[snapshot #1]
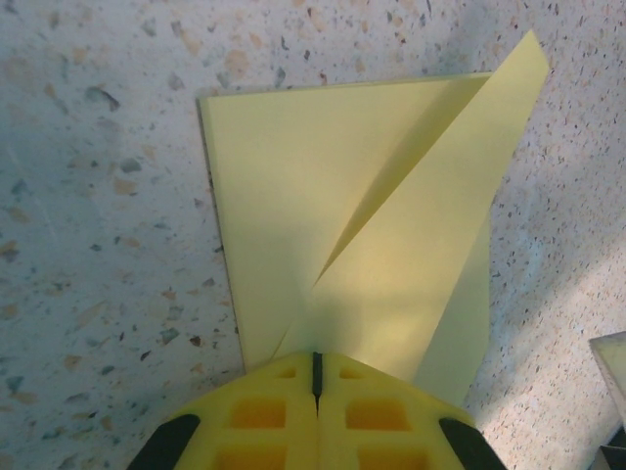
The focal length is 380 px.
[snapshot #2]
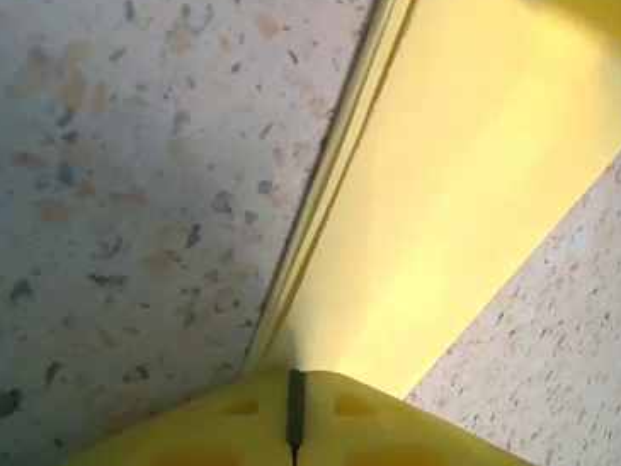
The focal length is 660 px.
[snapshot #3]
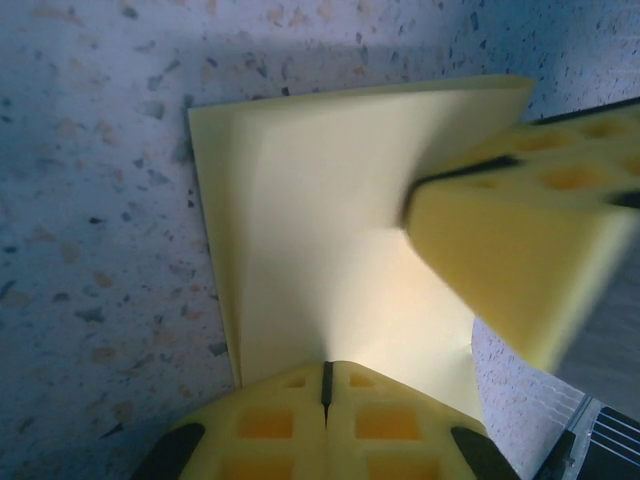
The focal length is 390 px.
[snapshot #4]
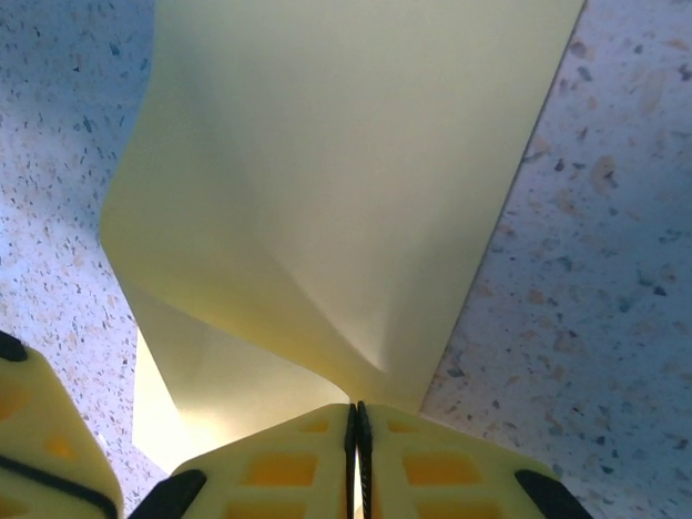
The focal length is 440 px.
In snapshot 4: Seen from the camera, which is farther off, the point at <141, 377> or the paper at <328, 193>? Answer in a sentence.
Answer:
The point at <141, 377> is further.
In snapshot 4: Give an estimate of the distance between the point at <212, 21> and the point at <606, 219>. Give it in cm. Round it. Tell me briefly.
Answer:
~9 cm
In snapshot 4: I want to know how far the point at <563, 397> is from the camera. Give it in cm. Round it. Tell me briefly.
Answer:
8 cm from the camera.
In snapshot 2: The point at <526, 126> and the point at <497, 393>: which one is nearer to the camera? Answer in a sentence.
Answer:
The closer one is the point at <526, 126>.
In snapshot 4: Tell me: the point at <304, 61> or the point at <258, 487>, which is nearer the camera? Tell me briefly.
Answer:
Closer: the point at <258, 487>
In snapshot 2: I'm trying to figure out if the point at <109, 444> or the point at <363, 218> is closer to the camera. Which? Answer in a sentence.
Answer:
I'd say the point at <109, 444>.
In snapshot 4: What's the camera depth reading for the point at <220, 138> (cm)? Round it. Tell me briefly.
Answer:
About 11 cm.
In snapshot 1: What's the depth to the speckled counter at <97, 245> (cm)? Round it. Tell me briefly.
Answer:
Depth: 6 cm.
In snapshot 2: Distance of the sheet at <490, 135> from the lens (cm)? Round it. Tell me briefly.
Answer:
Estimated at 11 cm.
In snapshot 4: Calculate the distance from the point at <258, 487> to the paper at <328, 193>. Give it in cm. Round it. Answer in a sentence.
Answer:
My estimate is 6 cm.
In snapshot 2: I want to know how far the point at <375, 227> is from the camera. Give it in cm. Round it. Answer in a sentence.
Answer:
The camera is 10 cm from the point at <375, 227>.
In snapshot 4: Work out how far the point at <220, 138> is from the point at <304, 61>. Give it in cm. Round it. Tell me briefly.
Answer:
Close to 3 cm.
